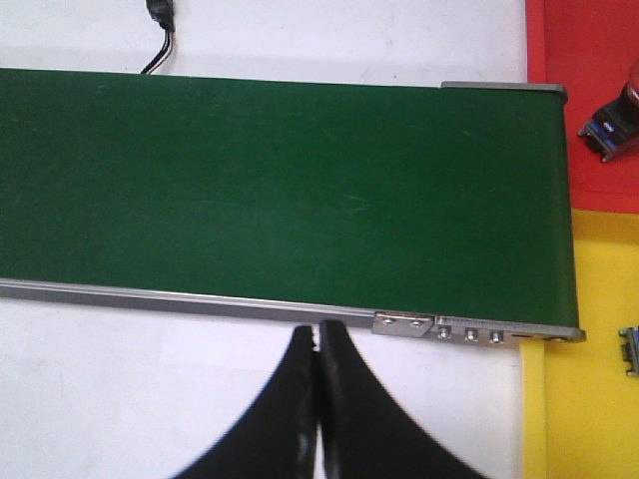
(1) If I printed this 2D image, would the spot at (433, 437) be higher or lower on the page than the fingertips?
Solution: lower
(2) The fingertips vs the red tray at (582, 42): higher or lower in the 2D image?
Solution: lower
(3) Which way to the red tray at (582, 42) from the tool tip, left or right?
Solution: right
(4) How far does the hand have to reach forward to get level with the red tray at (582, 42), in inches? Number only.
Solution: 13
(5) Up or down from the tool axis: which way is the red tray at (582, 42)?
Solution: up
